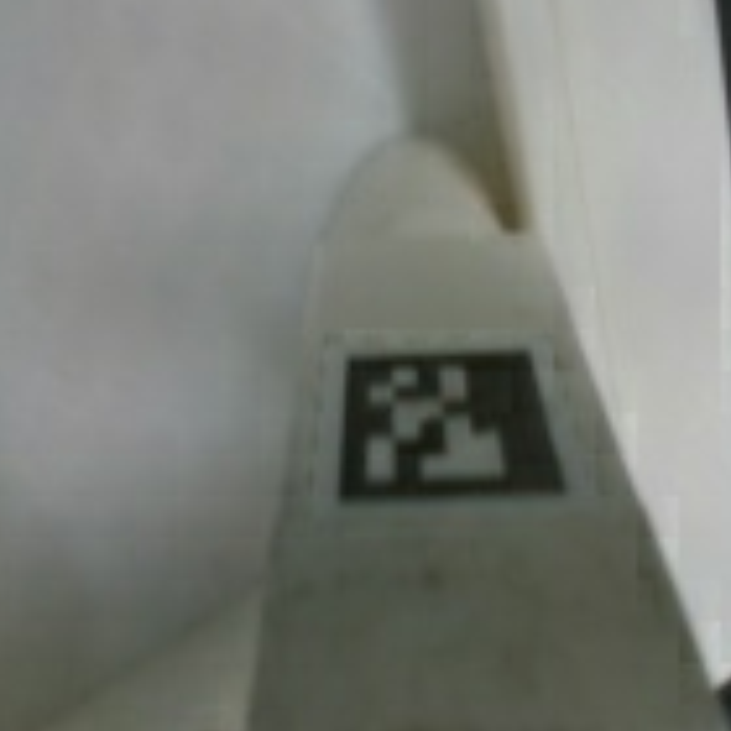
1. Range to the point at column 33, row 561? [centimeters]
That's 15.2cm.
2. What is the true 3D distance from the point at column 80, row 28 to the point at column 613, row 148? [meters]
The distance is about 0.083m.
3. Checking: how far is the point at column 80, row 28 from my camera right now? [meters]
That's 0.133m.
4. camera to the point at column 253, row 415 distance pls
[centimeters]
The point at column 253, row 415 sits about 14.7cm away.
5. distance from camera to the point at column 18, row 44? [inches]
That's 5.2in.
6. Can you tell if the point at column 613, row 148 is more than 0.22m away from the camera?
no
